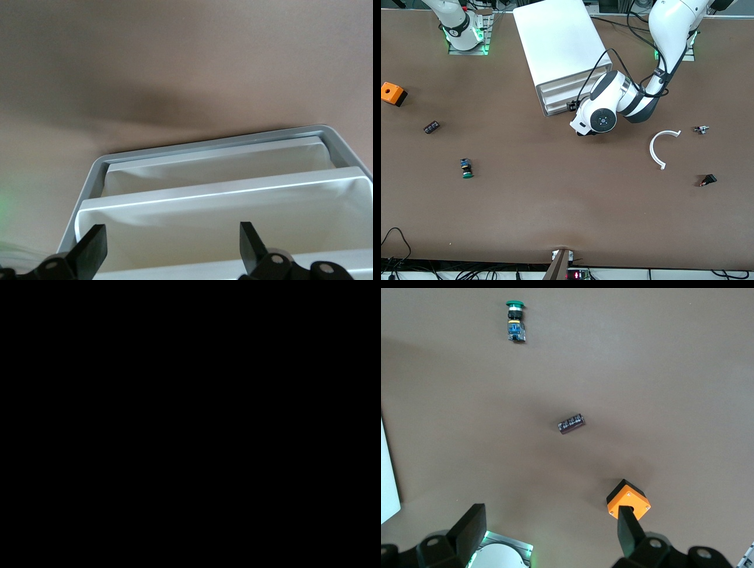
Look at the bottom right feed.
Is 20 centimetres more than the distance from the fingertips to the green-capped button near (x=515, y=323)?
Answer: Nope
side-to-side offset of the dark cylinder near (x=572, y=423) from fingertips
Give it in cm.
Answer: Right 2.1 centimetres
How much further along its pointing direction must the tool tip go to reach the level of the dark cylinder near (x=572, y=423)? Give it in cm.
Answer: 37.9 centimetres
